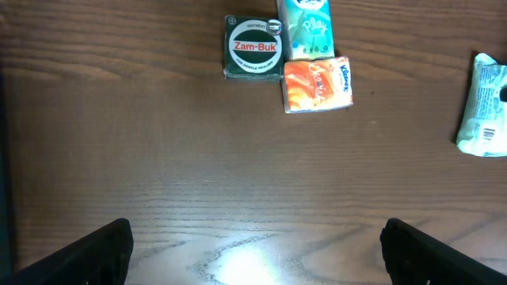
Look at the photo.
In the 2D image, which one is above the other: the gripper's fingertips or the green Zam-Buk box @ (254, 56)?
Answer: the green Zam-Buk box @ (254, 56)
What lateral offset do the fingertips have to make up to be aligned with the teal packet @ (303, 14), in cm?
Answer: 5.0 centimetres to the right
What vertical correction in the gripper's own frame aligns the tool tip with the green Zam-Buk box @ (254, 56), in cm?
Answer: 3.5 centimetres up
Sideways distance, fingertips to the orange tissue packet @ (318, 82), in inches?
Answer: 2.6 inches to the right
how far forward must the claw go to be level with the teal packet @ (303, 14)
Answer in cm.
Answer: 22.8 centimetres
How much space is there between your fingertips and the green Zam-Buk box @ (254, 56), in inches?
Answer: 8.5 inches
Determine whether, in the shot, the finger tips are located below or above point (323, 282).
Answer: above
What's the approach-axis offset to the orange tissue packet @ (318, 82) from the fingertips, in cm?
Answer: 20.3 centimetres
